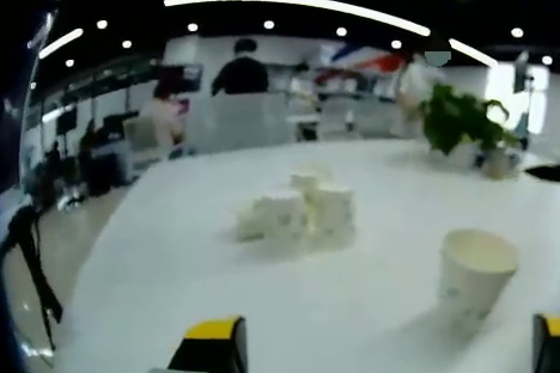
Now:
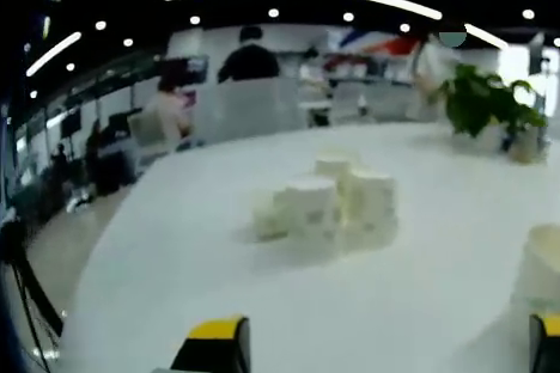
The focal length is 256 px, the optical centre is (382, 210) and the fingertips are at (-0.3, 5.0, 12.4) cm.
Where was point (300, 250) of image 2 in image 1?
[273, 249]
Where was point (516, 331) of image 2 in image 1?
[441, 322]
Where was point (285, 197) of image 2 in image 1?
[262, 205]
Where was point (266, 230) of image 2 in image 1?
[247, 231]
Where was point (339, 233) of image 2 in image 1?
[305, 236]
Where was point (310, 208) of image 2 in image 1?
[280, 213]
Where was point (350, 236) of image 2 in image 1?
[315, 240]
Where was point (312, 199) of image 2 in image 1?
[282, 207]
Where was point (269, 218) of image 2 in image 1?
[250, 221]
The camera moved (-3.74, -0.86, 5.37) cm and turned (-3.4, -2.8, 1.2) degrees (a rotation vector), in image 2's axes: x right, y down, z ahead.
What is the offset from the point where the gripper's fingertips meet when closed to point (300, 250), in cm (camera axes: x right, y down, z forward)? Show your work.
In image 1: (273, 249)
Lens distortion: too large to triangulate
Estimated depth ≈ 26.8 cm
Right of the camera ≈ -8.9 cm
Down from the camera ≈ 4.4 cm
Offset = (right, down, depth) − fingertips = (-8.9, 4.4, 26.8) − (-0.3, 5.0, 12.4) = (-8.6, -0.6, 14.4) cm
Would closing now pinch that exact spot? no
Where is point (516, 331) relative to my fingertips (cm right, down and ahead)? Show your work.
In image 1: (441, 322)
Lens distortion: too large to triangulate
Estimated depth ≈ 18.0 cm
Right of the camera ≈ 11.5 cm
Down from the camera ≈ 10.5 cm
Offset = (right, down, depth) − fingertips = (11.5, 10.5, 18.0) − (-0.3, 5.0, 12.4) = (11.8, 5.5, 5.6) cm
Would closing now pinch that exact spot? no
